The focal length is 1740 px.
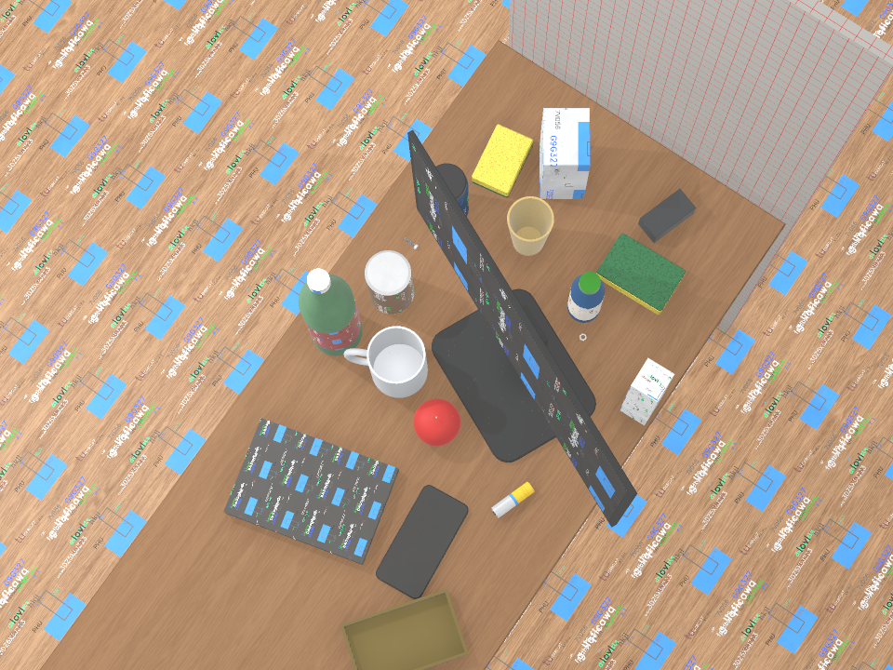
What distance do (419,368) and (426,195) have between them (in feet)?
1.032

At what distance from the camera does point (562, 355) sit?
99.88 inches

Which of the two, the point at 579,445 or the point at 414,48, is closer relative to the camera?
the point at 579,445

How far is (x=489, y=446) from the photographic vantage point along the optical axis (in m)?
2.511

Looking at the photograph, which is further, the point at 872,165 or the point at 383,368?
the point at 872,165

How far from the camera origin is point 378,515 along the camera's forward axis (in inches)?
97.65

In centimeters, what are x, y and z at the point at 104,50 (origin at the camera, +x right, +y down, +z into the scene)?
(-70.7, -58.8, 360.0)

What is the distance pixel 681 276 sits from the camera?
2.539 metres

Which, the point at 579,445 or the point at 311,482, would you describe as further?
the point at 311,482

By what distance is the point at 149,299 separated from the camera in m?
3.482

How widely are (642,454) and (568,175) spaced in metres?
1.040

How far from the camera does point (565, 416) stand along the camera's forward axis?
2.237 metres

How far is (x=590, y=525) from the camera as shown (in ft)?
11.045

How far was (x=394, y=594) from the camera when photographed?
247.6cm

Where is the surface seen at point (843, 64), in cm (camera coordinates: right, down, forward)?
(48.6, -33.1, 213.1)

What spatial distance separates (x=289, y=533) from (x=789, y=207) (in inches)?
35.54

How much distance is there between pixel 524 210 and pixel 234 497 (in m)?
0.586
